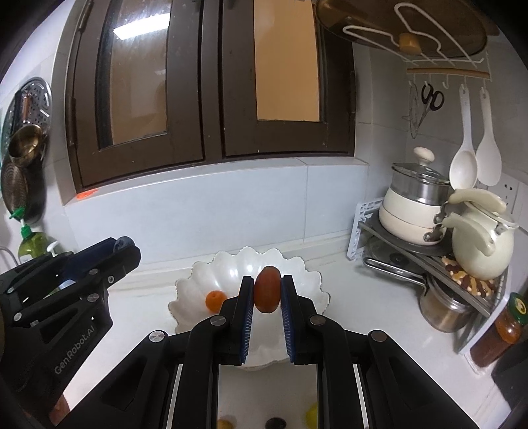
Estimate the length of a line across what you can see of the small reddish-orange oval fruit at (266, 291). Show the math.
True size ≈ 2.9 cm
Opposite edges: (266, 313), (267, 266)
Size in pixels = √((267 − 266)² + (313 − 266)²) = 47 px
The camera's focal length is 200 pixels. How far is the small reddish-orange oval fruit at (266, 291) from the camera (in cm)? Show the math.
Depth = focal length × true size ÷ size in pixels = 200 × 2.9 ÷ 47 = 12.3 cm
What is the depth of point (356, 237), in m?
0.474
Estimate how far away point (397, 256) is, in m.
0.471
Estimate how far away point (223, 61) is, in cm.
33.1
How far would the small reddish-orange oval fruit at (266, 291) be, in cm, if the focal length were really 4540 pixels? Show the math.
Depth = focal length × true size ÷ size in pixels = 4540 × 2.9 ÷ 47 = 280.1 cm
